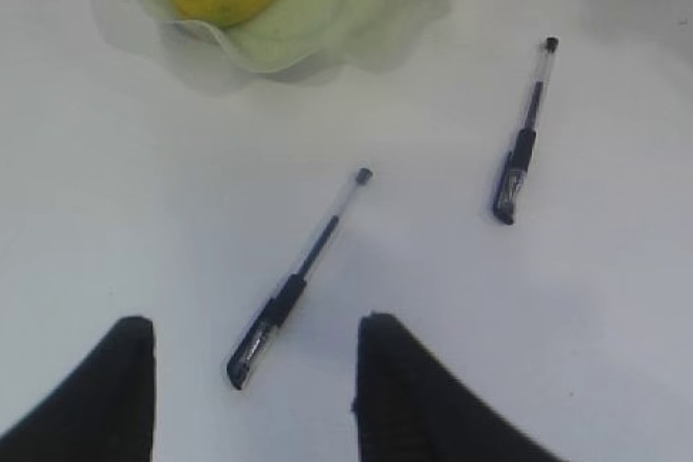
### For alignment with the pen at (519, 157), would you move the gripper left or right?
Right.

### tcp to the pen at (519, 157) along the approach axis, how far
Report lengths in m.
0.303 meters.

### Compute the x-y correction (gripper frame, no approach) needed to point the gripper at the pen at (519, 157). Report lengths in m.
0.163 meters to the right; 0.067 meters down.

